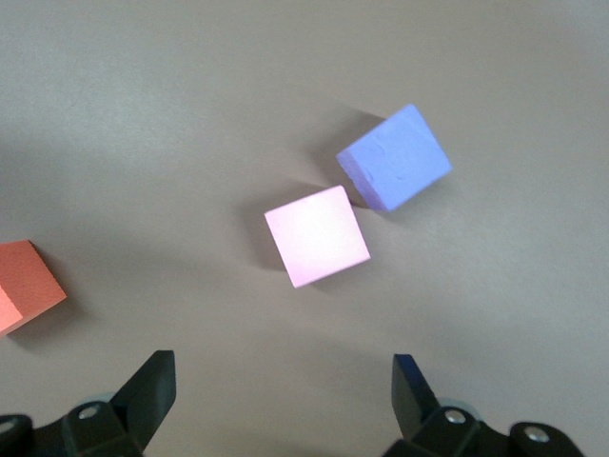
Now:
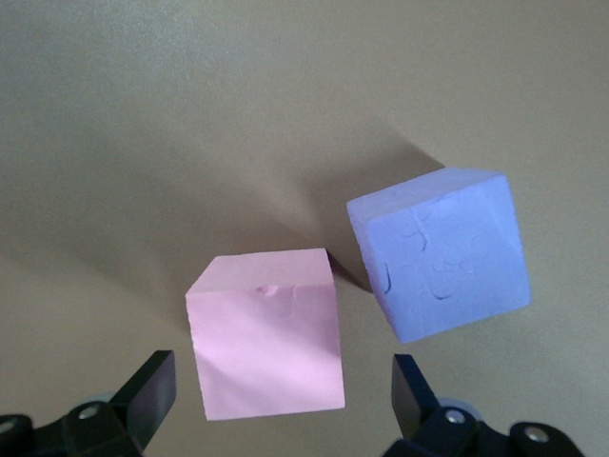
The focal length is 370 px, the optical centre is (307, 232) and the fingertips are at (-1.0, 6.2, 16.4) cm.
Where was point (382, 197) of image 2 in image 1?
[354, 142]
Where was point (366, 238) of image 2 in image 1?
[351, 157]
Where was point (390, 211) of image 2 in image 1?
[360, 139]
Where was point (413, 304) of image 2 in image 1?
[388, 185]
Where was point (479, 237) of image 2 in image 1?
[410, 139]
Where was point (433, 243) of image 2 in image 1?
[387, 149]
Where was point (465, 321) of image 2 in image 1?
[419, 187]
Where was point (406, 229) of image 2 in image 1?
[371, 146]
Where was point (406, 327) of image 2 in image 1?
[388, 199]
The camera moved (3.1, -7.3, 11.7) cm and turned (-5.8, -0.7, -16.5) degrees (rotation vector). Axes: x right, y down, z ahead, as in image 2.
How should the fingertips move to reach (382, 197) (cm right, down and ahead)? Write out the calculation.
Match in image 1: (354, 142)
Lens distortion: small
Without the rotation = (354, 142) rotated by (5.8, 0.7, 16.5) degrees = (390, 120)
Disparity in y = 120 - 197 = -77 px
Pixels from centre = 120 - 232 = -112 px
Depth = (focal length * move down - pixels from centre * move ahead) / disparity = (370 * (-7.3) - (-112) * 11.7) / (-77) = (-2701 - (-1310.4)) / (-77) = -1390.6 / (-77) = 18.1 cm
Right of the camera = (x - centre x) * depth / focal length = (382 - 307) * 18.1 / 370 = 3.7 cm
Down from the camera = (y - centre y) * depth / focal length = (197 - 232) * 18.1 / 370 = -1.7 cm
Offset = (right, down, depth) - fingertips = (3.7, -1.7, 18.1) - (-1.0, 6.2, 16.4) = (4.7, -7.9, 1.7) cm
If I closed now, would that point be between the fingertips? no
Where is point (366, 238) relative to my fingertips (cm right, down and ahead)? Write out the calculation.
Match in image 1: (351, 157)
Lens distortion: small
Without the rotation = (351, 157) rotated by (5.8, 0.7, 16.5) degrees = (382, 134)
Disparity in y = 134 - 238 = -104 px
Pixels from centre = 134 - 232 = -98 px
Depth = (focal length * move down - pixels from centre * move ahead) / disparity = (370 * (-7.3) - (-98) * 11.7) / (-104) = (-2701 - (-1146.6)) / (-104) = -1554.4 / (-104) = 14.9 cm
Right of the camera = (x - centre x) * depth / focal length = (366 - 307) * 14.9 / 370 = 2.4 cm
Down from the camera = (y - centre y) * depth / focal length = (238 - 232) * 14.9 / 370 = 0.2 cm
Offset = (right, down, depth) - fingertips = (2.4, 0.2, 14.9) - (-1.0, 6.2, 16.4) = (3.4, -6.0, -1.5) cm
If I closed now, would that point be between the fingertips? no
